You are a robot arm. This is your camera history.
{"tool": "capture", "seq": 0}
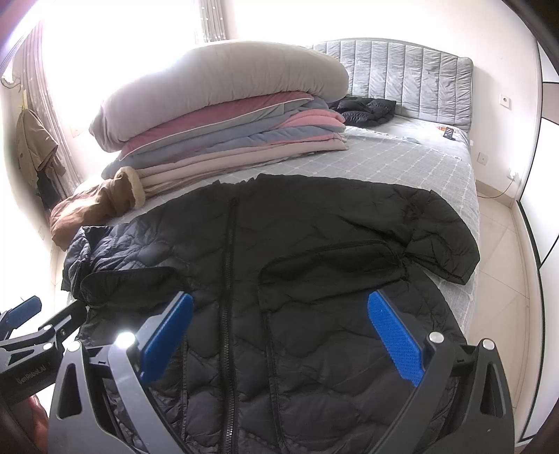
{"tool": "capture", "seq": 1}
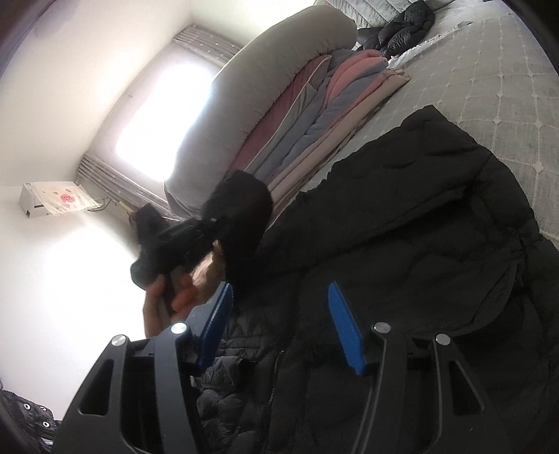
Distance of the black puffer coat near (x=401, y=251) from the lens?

About 21.6 cm from the camera.

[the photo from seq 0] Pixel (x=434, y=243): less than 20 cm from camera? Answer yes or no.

no

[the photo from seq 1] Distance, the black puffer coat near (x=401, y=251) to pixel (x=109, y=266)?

Around 225.4 cm.

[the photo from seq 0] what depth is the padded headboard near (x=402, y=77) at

It's 121.4 cm away.

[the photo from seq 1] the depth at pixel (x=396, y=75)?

Pixel (x=396, y=75) sits about 48.5 cm away.

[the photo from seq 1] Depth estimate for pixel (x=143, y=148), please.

Estimated at 234.1 cm.

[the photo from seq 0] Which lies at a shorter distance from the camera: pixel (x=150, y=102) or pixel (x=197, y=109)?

Pixel (x=150, y=102), I think.

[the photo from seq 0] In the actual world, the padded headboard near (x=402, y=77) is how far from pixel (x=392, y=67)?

Approximately 11.4 cm.

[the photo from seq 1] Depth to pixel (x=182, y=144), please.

That's 67.5 cm.

